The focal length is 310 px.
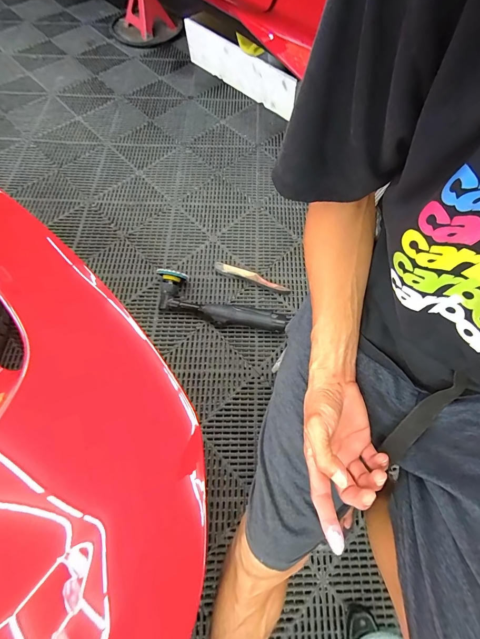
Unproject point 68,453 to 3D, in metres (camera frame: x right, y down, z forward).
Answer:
(-0.434, 0.337, 0.867)

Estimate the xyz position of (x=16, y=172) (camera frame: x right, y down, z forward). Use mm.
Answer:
(-763, -514, 1091)

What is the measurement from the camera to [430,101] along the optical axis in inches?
6.45

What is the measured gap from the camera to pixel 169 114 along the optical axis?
3.938ft

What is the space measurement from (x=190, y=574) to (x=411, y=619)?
66.9cm

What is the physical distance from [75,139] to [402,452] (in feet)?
4.666

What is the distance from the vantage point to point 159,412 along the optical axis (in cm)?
100.1

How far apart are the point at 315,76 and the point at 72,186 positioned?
3.637 feet

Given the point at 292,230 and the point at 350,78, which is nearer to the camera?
the point at 350,78

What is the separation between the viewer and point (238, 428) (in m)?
0.780

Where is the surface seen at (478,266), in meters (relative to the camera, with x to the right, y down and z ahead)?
(0.186, -0.042, 0.221)

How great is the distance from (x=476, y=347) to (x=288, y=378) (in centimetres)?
22.4

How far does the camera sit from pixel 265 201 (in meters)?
1.022

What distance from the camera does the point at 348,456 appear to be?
36.5 centimetres

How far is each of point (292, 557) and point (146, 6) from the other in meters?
1.959

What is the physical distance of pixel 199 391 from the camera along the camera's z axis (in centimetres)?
81.6

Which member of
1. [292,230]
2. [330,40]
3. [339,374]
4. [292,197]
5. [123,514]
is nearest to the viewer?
[330,40]

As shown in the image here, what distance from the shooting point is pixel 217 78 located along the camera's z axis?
4.137 feet

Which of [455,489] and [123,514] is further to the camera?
[123,514]

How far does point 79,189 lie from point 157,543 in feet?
3.559

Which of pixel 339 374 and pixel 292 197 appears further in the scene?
pixel 339 374

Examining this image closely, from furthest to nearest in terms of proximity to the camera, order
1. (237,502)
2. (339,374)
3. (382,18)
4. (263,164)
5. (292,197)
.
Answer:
(263,164), (237,502), (339,374), (292,197), (382,18)

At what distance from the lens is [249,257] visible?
0.950 m
